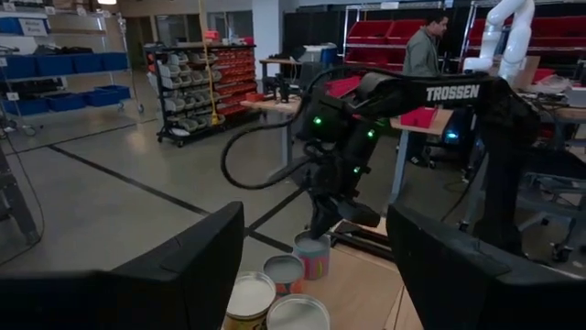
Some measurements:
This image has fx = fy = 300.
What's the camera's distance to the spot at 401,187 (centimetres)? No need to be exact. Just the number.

278

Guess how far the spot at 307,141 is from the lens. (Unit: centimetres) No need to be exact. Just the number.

44

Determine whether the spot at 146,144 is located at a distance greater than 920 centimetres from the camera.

No

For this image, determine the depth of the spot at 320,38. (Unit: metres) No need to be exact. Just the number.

5.00

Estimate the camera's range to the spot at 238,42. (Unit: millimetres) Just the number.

4804

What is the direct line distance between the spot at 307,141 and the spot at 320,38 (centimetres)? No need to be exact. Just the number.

506

